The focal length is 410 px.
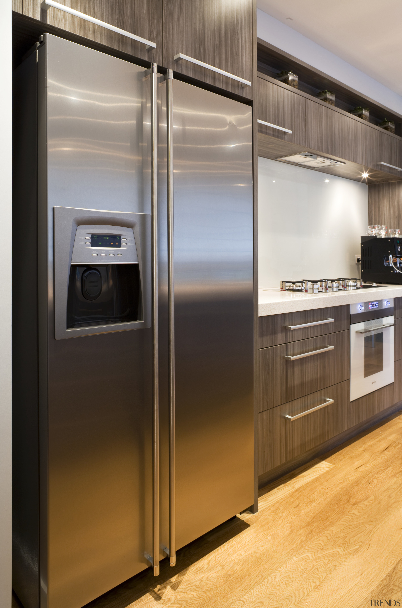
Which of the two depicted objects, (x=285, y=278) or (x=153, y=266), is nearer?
(x=153, y=266)

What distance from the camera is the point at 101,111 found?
1.24 m

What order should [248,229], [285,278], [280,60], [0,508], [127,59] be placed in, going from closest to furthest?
[0,508], [127,59], [248,229], [280,60], [285,278]

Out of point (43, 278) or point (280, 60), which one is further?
point (280, 60)

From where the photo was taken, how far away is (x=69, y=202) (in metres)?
1.17

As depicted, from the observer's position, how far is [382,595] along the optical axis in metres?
1.43

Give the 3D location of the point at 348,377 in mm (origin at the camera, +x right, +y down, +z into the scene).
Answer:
(926, 461, 2559)

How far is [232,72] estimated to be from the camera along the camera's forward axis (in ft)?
5.46

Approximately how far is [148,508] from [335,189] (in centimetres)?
302

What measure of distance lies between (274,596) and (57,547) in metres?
0.79

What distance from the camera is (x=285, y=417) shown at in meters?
2.11

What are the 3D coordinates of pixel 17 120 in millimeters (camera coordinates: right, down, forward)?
(-573, -572, 1271)

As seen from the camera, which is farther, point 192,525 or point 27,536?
point 192,525

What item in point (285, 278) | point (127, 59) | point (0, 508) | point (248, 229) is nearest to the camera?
point (0, 508)

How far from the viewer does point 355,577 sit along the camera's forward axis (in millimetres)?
1521

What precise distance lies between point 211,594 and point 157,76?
5.96 feet

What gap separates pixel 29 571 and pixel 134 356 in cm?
75

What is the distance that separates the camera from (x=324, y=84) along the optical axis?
2.93 meters

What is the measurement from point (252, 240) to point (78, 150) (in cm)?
83

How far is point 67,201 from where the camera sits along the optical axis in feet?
3.82

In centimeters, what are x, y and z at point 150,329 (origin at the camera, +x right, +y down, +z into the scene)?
(-17, 9, 139)

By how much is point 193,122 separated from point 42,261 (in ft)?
2.52

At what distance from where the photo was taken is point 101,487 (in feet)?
4.23
